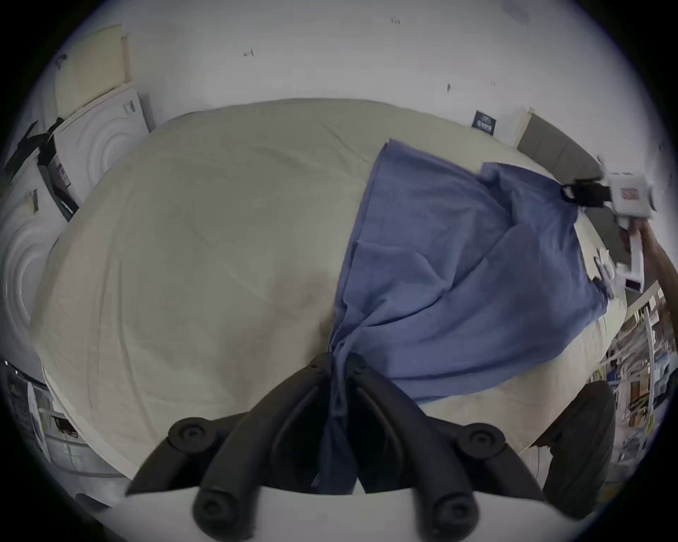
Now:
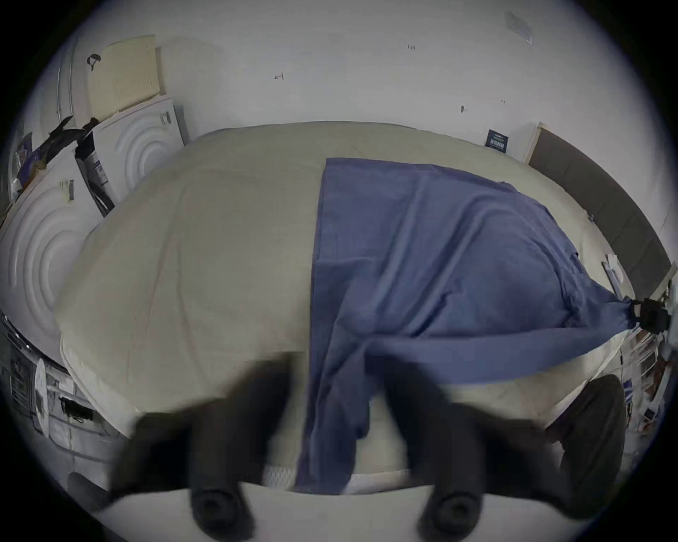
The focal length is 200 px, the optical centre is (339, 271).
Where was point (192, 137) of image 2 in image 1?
[158, 123]
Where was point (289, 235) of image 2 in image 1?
[228, 242]
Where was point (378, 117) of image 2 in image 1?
[356, 94]
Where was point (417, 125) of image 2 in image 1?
[398, 103]
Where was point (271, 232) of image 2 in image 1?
[209, 239]
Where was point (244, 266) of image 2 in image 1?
[177, 287]
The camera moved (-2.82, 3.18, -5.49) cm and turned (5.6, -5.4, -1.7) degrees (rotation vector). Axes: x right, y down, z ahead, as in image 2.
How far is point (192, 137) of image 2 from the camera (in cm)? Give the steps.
Same point in image 1: (158, 123)
Lens distortion: too large to triangulate
Estimated depth ~ 82.6 cm
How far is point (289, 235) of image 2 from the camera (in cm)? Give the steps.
Same point in image 1: (228, 242)
Lens distortion: too large to triangulate
Estimated depth ~ 24.2 cm
